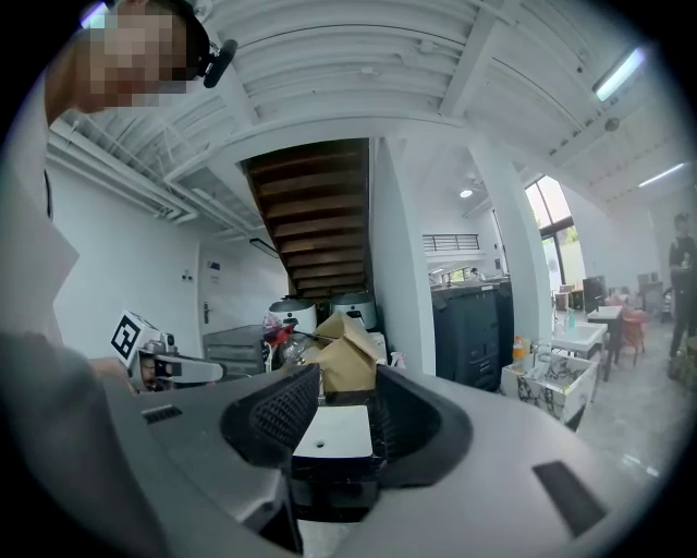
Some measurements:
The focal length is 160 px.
Query: How far back from the lens is the spot at pixel (353, 168)? I need it in meters.
Result: about 1.60m
Query: Which of these is closer to the viewer: the spot at pixel (295, 287) or the spot at pixel (265, 261)?
Result: the spot at pixel (295, 287)
Query: What distance separates the spot at pixel (205, 324) from the camera? I need it in meters.
Result: about 1.94m
Query: Find the depth of the spot at pixel (431, 343). I need it in meters.
Result: about 0.96m
Query: Compute the depth of the spot at pixel (362, 256) in camera coordinates. I need it in meters.
Result: about 2.44m
Query: I'd like the distance from the camera to the spot at pixel (308, 286). I need it in meters.
Result: about 2.80m
Query: How much is the distance from the spot at pixel (308, 286) to the spot at pixel (431, 343)? I need it in meters.
Result: about 2.25m
